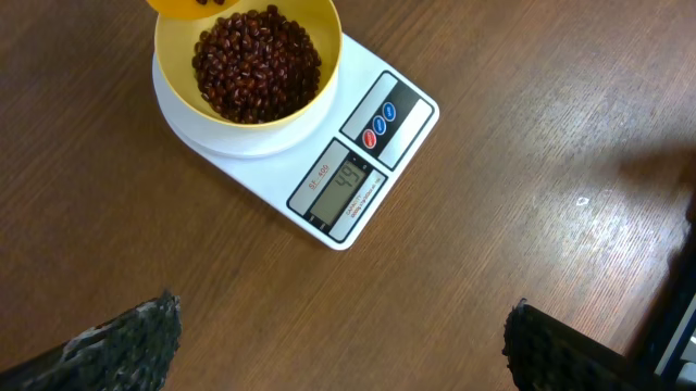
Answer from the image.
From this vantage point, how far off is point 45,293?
It's roughly 27.8 cm from the lens.
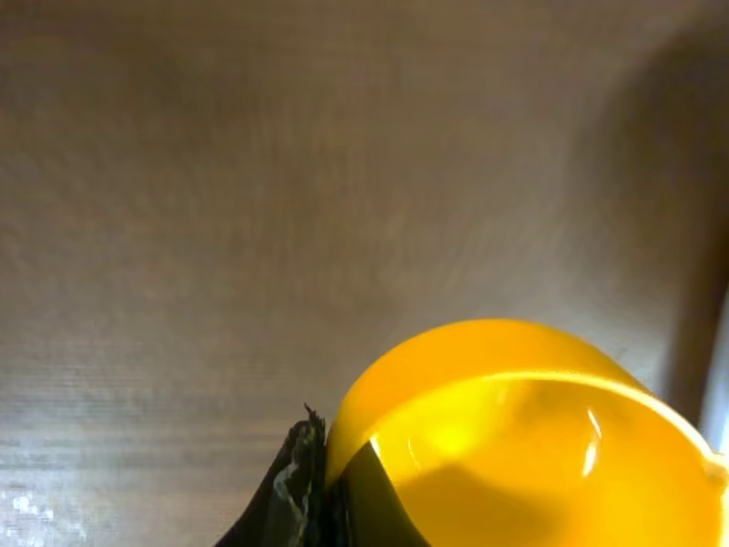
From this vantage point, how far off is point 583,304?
It's roughly 20.7 cm from the lens.
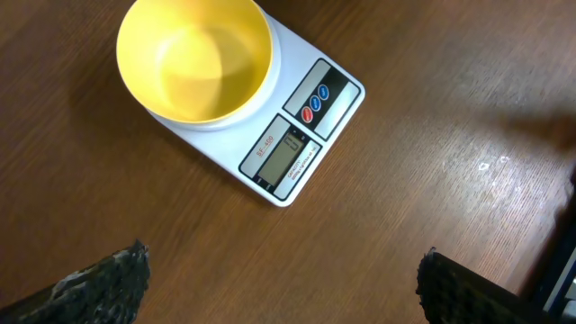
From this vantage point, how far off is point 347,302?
It's roughly 29.0 cm from the lens.
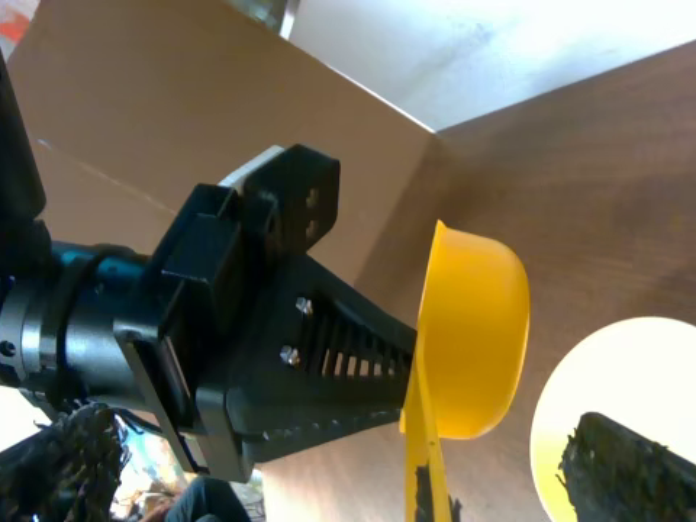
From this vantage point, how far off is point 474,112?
It's roughly 79.8 cm from the lens.
